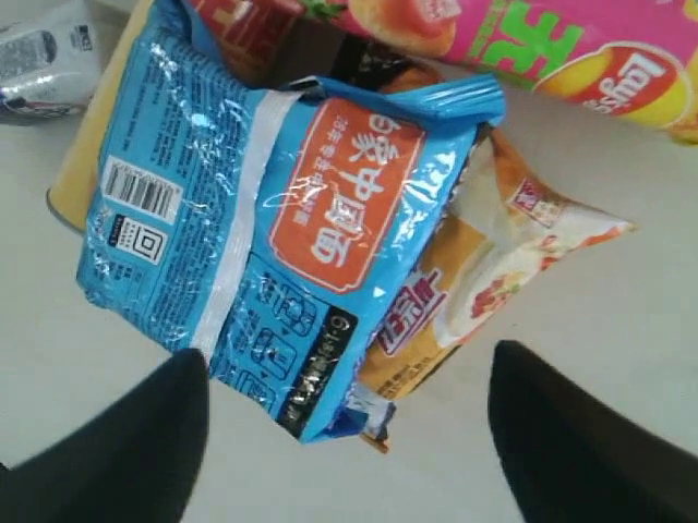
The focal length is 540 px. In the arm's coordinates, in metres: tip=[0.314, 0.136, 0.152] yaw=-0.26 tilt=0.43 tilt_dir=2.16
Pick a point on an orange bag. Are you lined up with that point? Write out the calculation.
Orange bag: at (491, 274)
Where the gripper would land: (417, 308)
Gap right in the picture ≈ 0.027 m
Gap up in the picture ≈ 0.016 m
Picture right, in the arm's axes = (cos(yaw), sin(yaw)) = (cos(-0.26), sin(-0.26)) = (0.966, -0.257)
Picture up, in the arm's axes = (-sin(yaw), cos(yaw)) = (0.257, 0.966)
Move = gap right × picture right + gap up × picture up = 0.027 × (0.966, -0.257) + 0.016 × (0.257, 0.966) = (0.030, 0.009) m
Goal = tip + move = (0.314, 0.136) + (0.030, 0.009) = (0.344, 0.145) m
Distance to move = √(0.030² + 0.009²) = 0.031 m
Lined up (within 0.02 m)? 0.031 ≥ 0.02, so no
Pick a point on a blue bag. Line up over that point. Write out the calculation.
Blue bag: at (263, 229)
Where the gripper would land: (417, 308)
Gap right in the picture ≈ -0.052 m
Gap up in the picture ≈ 0.030 m
Picture right, in the arm's axes = (cos(yaw), sin(yaw)) = (cos(-0.26), sin(-0.26)) = (0.966, -0.257)
Picture up, in the arm's axes = (-sin(yaw), cos(yaw)) = (0.257, 0.966)
Move = gap right × picture right + gap up × picture up = -0.052 × (0.966, -0.257) + 0.030 × (0.257, 0.966) = (-0.043, 0.042) m
Goal = tip + move = (0.314, 0.136) + (-0.043, 0.042) = (0.271, 0.178) m
Distance to move = √((-0.043)² + 0.042²) = 0.060 m
Lined up before moving (within 0.02 m)? 0.060 ≥ 0.02, so no
